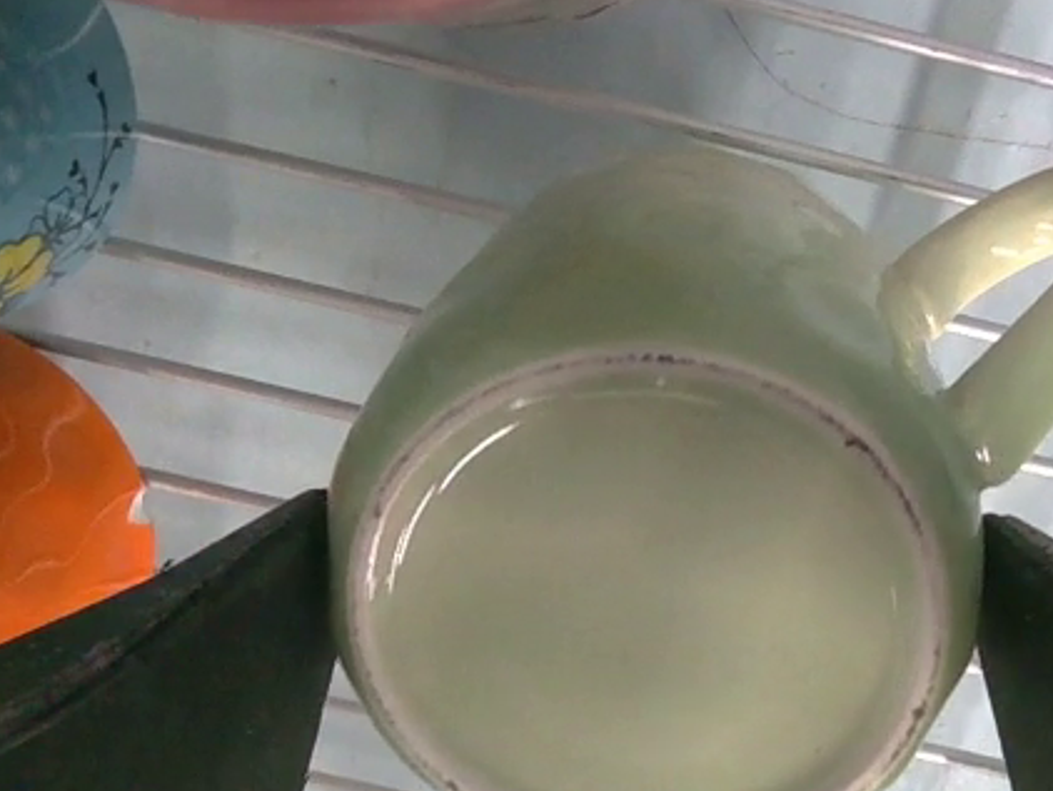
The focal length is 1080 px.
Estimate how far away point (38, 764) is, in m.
0.077
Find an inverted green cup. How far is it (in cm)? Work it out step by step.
Pixel: (650, 605)
Edge pixels: (435, 302), (982, 581)
Apparent span = √((982 - 435)² + (581 - 302)²) = 614 px
True span ≈ 7.1 cm
Distance from the camera = focal length · true span / apparent span = 1080 · 7.1 / 614 = 12.5 cm
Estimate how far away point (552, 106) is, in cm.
23.4
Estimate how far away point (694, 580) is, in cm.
11.9
